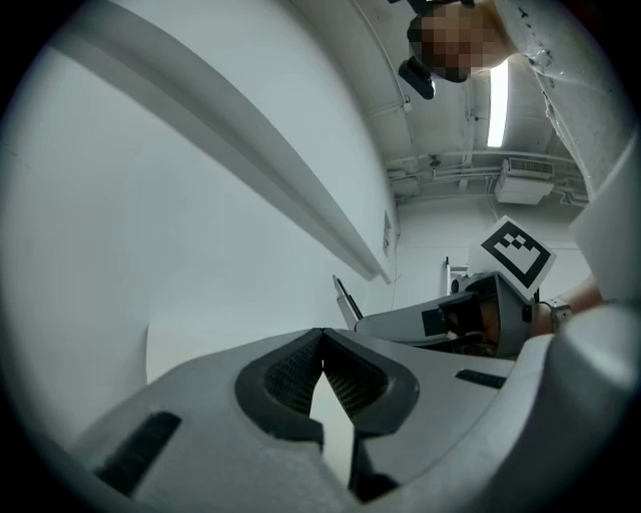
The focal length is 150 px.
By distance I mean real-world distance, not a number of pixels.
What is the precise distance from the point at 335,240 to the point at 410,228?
1.975m

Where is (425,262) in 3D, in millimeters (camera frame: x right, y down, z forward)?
(1599, 105, 2069)

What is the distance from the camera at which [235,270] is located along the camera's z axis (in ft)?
1.647

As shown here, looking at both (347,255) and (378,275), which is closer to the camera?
(347,255)

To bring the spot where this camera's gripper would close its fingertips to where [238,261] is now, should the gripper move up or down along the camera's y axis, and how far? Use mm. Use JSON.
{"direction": "up", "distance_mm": 32}

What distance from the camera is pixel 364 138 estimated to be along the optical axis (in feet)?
3.955

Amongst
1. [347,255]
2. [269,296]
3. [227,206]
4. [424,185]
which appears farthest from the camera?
[424,185]

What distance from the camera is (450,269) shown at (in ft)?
5.794

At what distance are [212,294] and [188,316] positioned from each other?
0.105 m

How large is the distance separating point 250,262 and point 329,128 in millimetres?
807

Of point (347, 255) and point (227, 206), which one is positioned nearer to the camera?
point (227, 206)

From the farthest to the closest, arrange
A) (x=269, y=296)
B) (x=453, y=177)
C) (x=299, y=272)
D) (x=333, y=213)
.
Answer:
(x=453, y=177)
(x=333, y=213)
(x=299, y=272)
(x=269, y=296)

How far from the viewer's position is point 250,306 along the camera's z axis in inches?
21.60

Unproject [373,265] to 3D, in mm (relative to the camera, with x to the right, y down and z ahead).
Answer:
(574, 109, 1632)

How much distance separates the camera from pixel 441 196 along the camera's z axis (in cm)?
218.5

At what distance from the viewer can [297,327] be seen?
774 millimetres

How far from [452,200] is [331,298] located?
2805 mm

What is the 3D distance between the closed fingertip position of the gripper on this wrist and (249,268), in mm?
523

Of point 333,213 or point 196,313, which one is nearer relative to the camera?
point 196,313

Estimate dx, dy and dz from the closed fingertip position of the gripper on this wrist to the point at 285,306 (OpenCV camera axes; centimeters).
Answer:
(-18.2, 19.6, 59.8)

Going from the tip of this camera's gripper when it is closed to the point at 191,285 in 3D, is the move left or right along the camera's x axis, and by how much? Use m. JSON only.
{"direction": "left", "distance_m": 0.404}

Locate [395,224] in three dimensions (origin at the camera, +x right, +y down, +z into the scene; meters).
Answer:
(1.212, -0.501, 2.325)

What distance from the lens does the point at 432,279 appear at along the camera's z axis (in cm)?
192.2

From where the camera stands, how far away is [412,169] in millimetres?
1918

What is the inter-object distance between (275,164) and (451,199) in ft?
9.894

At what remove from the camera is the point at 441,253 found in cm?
197.3

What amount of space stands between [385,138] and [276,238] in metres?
2.054
